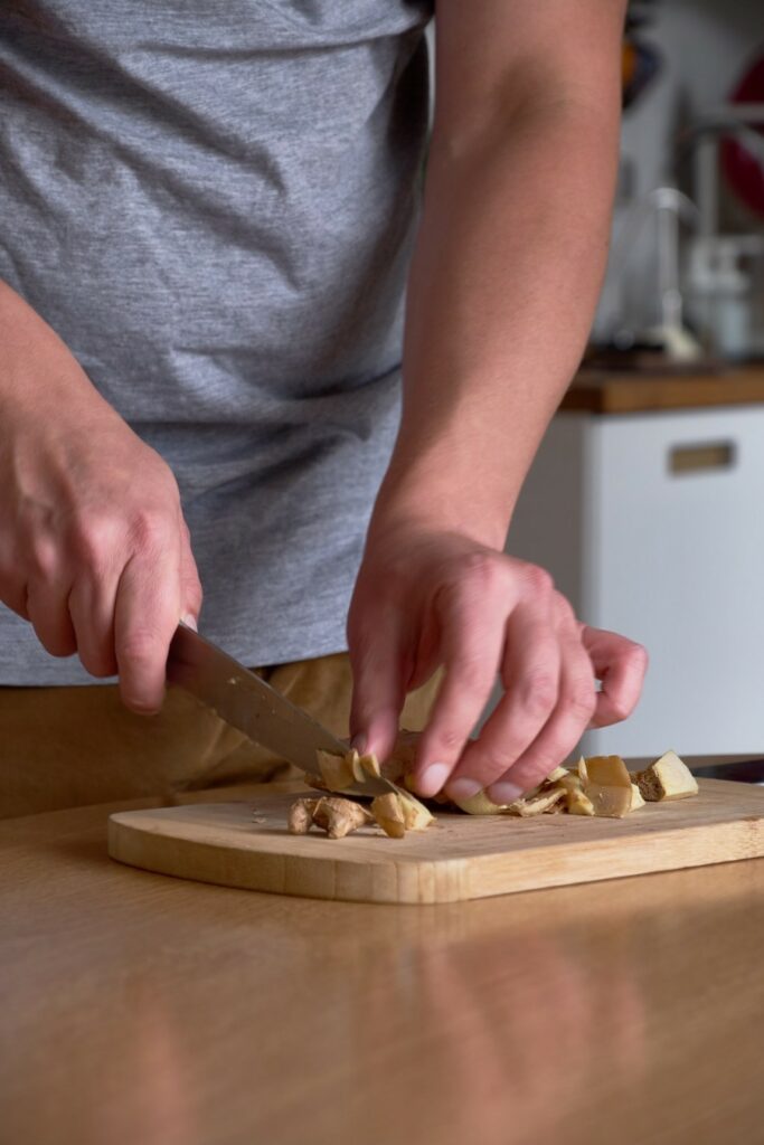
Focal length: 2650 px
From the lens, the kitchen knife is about 1198mm away.
